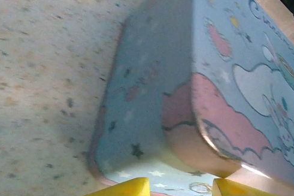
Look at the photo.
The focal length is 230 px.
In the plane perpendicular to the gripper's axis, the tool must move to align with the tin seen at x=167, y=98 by 0.01 meters left and 0.04 meters up.
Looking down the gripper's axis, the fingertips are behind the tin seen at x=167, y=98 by 0.01 meters.
